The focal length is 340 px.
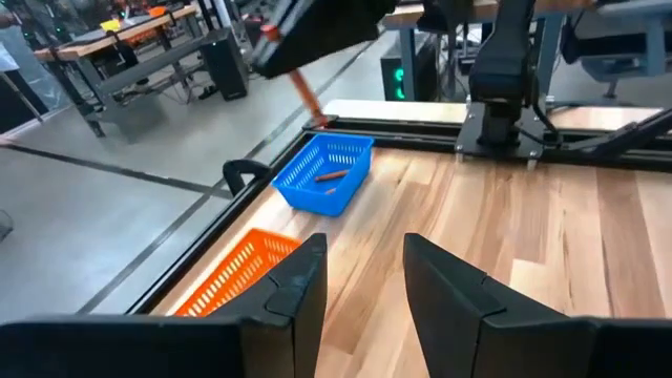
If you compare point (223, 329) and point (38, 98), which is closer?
point (223, 329)

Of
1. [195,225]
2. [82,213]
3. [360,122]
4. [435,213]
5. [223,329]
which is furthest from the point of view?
[82,213]

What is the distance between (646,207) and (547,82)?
48.58 inches

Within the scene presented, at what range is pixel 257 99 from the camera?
135.63 inches

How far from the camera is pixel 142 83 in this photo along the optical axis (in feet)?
12.183

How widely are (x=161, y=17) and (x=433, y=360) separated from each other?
12.960 ft

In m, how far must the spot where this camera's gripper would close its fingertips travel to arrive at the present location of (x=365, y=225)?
0.387

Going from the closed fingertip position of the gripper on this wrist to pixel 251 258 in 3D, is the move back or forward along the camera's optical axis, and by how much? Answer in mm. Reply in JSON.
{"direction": "forward", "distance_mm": 338}

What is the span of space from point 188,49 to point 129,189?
65.30 inches

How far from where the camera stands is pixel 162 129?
3325 mm

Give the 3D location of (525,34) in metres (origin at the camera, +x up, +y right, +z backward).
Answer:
(0.209, 0.248, -0.445)

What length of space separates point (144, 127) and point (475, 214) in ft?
12.337

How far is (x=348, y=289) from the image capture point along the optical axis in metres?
0.415

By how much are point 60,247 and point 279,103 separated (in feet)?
6.693

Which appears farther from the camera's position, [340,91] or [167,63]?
[167,63]

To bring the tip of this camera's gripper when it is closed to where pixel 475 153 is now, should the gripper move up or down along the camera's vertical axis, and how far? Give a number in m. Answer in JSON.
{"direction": "up", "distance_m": 0.080}

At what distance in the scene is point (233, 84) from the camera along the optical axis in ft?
11.556

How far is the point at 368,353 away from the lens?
349mm

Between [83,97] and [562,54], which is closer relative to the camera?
[562,54]

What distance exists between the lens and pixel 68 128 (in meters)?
3.868

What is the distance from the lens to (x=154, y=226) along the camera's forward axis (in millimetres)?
2118

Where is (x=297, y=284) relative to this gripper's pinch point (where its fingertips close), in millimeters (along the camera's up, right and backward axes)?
(0, -18, 39)

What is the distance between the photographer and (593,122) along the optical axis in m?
0.569

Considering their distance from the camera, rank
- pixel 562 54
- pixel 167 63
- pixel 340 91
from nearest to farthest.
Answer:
1. pixel 562 54
2. pixel 340 91
3. pixel 167 63

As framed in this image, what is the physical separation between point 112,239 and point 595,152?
2.425 m

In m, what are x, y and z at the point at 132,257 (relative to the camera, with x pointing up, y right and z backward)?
(-0.376, -1.170, -1.924)

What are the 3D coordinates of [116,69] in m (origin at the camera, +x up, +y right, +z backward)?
(1.131, -2.059, -3.121)
